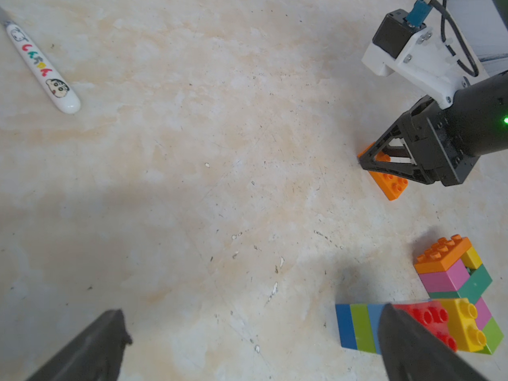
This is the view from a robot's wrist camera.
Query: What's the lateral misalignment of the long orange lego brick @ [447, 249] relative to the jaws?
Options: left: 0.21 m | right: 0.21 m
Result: right: 0.21 m
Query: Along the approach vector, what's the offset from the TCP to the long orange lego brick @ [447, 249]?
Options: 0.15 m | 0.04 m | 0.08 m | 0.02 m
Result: 0.15 m
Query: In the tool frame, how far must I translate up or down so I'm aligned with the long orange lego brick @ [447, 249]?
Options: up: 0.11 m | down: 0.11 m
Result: down: 0.11 m
